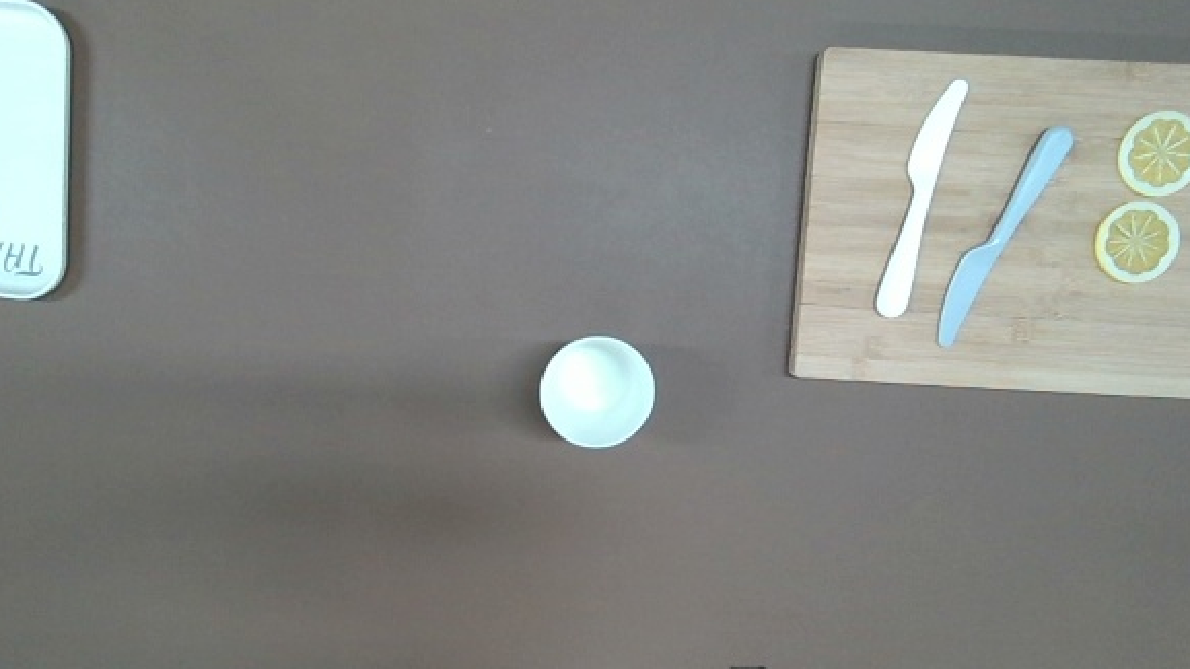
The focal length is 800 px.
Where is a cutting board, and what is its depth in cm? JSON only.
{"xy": [1051, 326], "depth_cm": 59.6}
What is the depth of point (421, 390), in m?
0.624
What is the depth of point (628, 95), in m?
0.590
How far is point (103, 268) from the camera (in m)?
0.617
